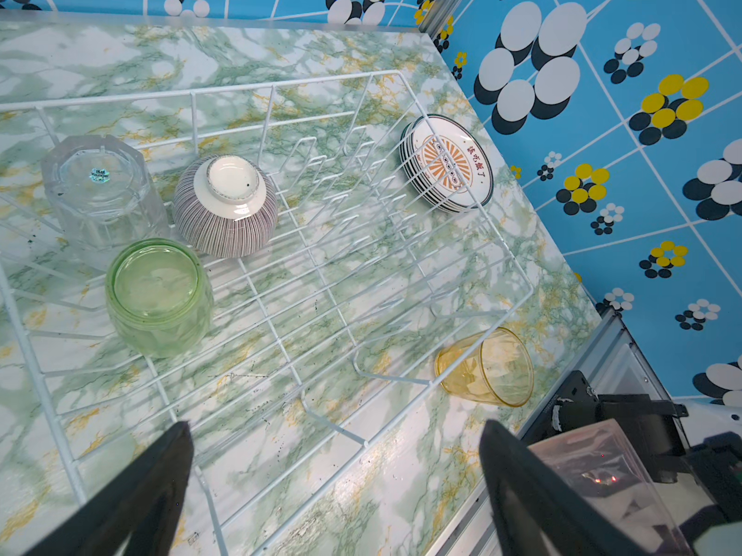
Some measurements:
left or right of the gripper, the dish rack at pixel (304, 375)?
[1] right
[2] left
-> [2] left
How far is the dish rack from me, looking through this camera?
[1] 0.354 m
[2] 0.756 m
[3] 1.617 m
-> [1] 0.354 m
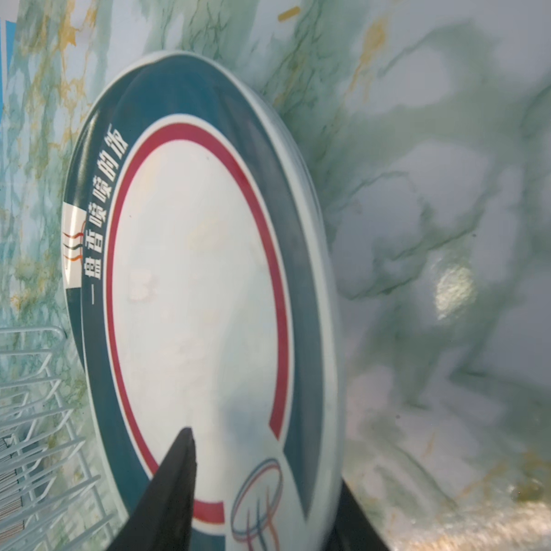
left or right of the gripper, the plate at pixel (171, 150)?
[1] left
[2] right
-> [1] left
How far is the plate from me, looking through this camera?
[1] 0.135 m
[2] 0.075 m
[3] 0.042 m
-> [1] 0.135 m
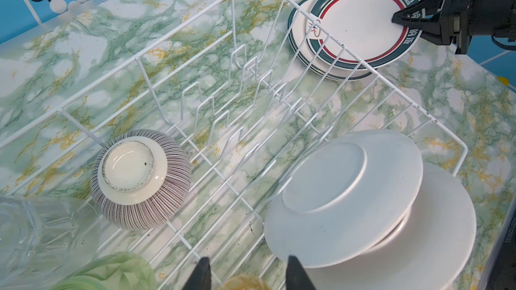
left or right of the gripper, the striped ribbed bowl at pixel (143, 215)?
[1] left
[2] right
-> [1] left
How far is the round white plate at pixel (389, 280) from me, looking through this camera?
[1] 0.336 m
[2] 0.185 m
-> [2] 0.185 m
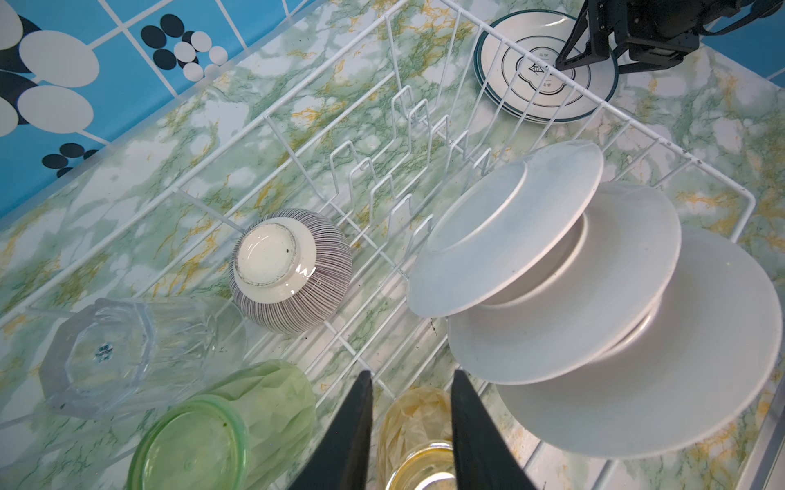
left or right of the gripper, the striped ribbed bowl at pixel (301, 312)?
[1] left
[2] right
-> [1] left
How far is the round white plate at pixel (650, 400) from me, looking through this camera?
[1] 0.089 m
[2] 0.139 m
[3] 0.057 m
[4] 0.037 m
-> [2] 0.139 m
